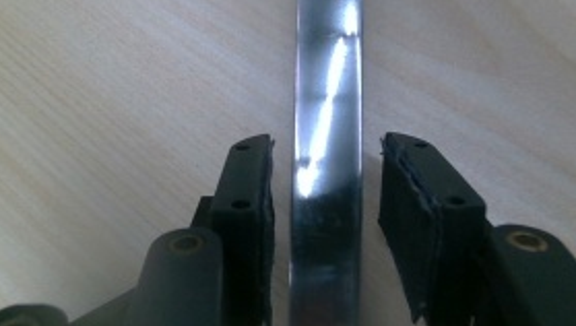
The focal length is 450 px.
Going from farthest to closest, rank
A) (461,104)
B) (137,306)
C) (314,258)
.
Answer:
(461,104)
(314,258)
(137,306)

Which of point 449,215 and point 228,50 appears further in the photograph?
point 228,50

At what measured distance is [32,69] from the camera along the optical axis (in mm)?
129

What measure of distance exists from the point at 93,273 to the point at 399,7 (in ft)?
0.363

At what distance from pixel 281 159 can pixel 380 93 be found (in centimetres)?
3.2

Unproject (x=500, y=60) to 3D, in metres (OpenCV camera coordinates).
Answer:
(0.057, -0.028, 0.120)

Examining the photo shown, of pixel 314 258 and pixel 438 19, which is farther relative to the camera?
pixel 438 19

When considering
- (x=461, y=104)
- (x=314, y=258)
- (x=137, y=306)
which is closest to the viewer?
(x=137, y=306)

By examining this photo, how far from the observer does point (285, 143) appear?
12.1cm

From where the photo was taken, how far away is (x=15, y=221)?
124mm

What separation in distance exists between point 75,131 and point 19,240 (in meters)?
0.033

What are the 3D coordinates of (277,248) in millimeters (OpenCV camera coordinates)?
(-2, 19, 100)

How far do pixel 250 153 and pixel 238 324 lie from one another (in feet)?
0.103

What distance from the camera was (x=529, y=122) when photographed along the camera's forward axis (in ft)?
0.384

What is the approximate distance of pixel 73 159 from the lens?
0.125m

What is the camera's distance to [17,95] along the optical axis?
129 millimetres

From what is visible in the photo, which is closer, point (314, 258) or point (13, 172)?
point (314, 258)

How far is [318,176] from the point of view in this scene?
9.3 cm

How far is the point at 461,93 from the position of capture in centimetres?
11.9

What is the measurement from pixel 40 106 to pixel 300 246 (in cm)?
8.9

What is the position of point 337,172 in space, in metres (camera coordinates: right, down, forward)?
(0.010, 0.002, 0.093)

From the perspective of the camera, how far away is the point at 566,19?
0.120m

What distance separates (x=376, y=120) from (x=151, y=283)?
0.255 feet
